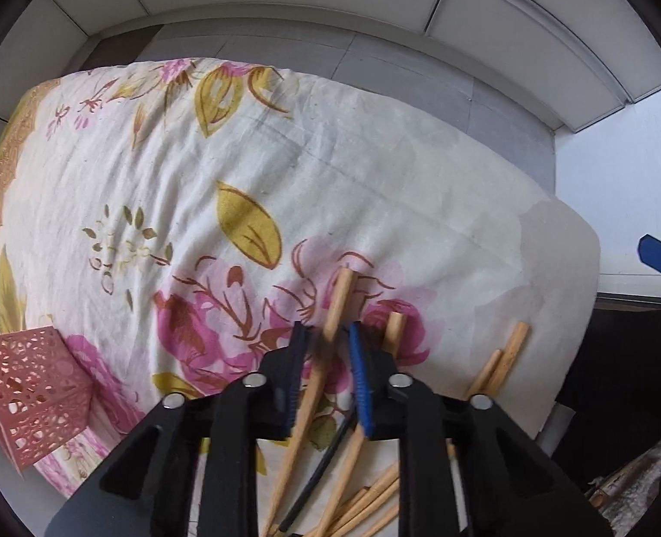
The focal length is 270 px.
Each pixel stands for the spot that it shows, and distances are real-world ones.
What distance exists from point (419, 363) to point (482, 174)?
0.357 feet

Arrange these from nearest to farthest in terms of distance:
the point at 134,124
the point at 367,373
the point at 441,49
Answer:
the point at 367,373, the point at 134,124, the point at 441,49

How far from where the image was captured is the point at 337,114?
125 millimetres

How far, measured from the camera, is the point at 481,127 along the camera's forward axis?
45.3 cm

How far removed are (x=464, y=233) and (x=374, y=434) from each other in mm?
105

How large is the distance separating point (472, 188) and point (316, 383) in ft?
0.429

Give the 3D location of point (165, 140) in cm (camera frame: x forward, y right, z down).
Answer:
(12.4, -9.9, -7.7)

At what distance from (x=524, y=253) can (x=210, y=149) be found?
0.187 m

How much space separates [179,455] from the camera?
0.047 m

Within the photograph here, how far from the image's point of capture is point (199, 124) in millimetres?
124

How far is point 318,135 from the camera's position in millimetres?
125

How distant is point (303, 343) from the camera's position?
0.104 m

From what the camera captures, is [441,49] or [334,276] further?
[441,49]

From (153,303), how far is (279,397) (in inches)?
3.99

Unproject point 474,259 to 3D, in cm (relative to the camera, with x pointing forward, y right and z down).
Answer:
(12.5, 7.5, -0.5)

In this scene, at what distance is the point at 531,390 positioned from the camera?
0.127 metres

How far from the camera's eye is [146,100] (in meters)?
0.124

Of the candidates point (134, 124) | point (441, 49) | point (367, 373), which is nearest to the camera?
point (367, 373)

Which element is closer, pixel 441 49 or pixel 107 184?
pixel 107 184

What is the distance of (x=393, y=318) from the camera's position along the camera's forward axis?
0.404ft

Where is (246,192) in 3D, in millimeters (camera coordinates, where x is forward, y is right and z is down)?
(125, -42, -38)

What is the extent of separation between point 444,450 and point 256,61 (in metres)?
0.664

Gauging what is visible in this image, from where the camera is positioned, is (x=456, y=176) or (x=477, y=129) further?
(x=477, y=129)
